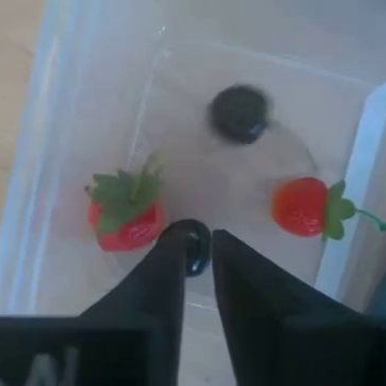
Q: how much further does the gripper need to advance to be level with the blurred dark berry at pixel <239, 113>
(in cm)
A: 6.7 cm
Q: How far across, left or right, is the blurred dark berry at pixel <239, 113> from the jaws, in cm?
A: Right: 2.3 cm
